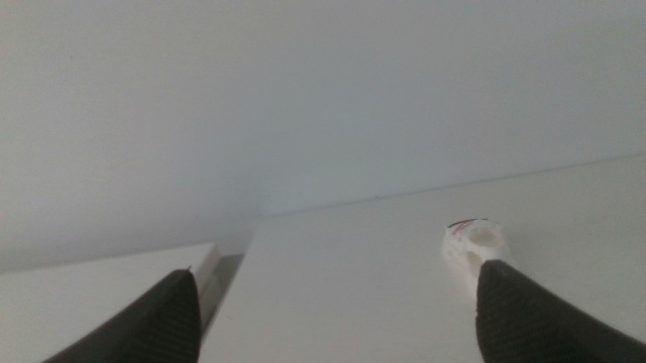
(1) How far in front of the tool tip does the shoe seen at (474, 245) sit along the approach axis, ignoring sideways offset? Report lengths in centimeters. Roughly is fine. Leave out the unit.
Solution: 29
(2) Does the shoe seen at (474, 245) lie left or right of the jaws?
Solution: right
